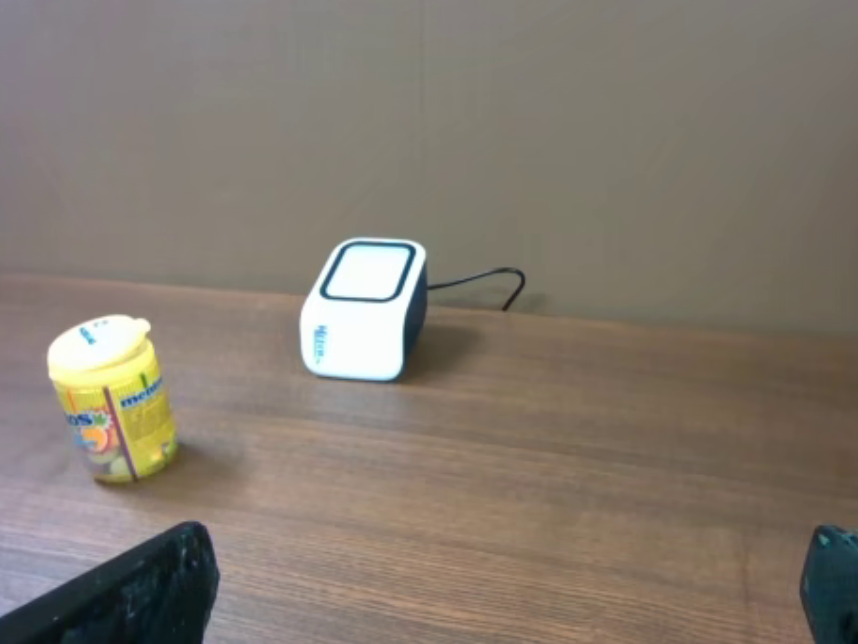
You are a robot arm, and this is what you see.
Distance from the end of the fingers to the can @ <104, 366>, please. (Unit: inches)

14.2 in

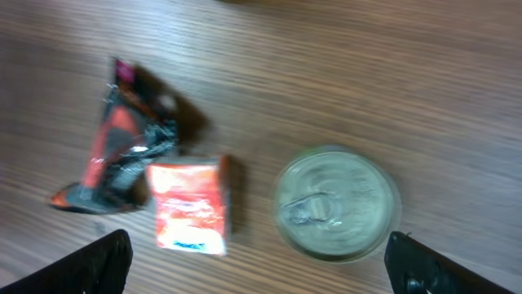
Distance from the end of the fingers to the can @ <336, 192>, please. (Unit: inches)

4.7 in

